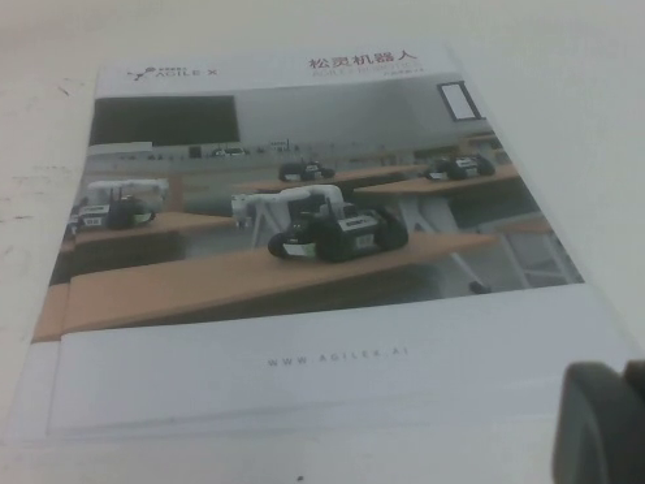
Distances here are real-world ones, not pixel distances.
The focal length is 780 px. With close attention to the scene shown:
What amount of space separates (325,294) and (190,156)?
0.13 metres

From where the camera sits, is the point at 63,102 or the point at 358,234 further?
the point at 63,102

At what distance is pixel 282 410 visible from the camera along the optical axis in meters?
0.28

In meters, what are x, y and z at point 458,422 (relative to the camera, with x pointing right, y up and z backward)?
(0.047, -0.062, -0.271)

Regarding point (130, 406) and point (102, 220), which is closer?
point (130, 406)

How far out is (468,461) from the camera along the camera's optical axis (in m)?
0.26

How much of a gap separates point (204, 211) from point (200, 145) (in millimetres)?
59

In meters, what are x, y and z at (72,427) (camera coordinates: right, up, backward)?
(-0.088, -0.065, -0.273)

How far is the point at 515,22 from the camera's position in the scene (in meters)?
0.52

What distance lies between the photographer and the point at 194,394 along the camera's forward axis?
0.927ft

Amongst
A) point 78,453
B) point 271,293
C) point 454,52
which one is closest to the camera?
point 78,453

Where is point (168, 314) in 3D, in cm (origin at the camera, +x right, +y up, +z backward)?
(-6.2, -2.9, -31.6)

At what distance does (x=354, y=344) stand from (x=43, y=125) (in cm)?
23.8

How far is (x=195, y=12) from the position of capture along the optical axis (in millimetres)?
549

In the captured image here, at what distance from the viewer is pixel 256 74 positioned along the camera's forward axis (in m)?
0.47

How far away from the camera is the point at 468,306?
31.5cm

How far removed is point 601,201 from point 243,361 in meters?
0.19

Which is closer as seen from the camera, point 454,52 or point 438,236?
point 438,236

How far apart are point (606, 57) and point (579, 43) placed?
0.077 feet

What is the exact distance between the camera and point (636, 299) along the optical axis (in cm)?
31.8

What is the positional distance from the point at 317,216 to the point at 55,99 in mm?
193

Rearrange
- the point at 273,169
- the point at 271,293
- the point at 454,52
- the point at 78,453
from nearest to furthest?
the point at 78,453, the point at 271,293, the point at 273,169, the point at 454,52

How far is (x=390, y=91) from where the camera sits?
45.5 cm
